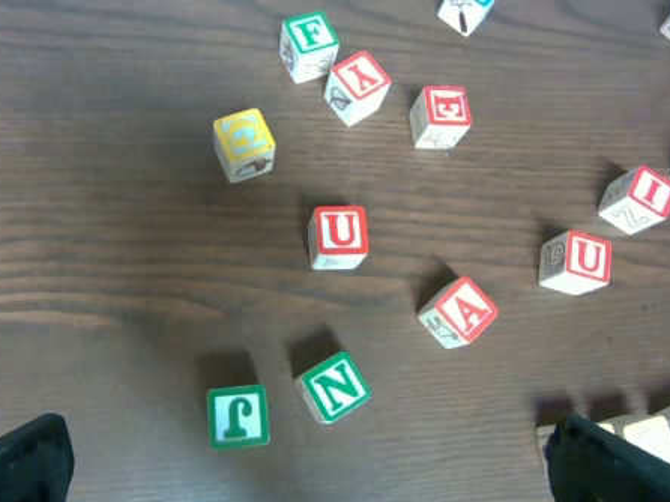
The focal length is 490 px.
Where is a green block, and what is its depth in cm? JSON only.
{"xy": [236, 403], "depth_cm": 25.3}
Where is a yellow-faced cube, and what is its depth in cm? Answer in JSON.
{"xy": [239, 130], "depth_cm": 29.7}
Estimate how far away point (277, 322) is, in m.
0.298
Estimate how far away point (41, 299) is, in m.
0.283
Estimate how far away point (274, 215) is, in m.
0.317
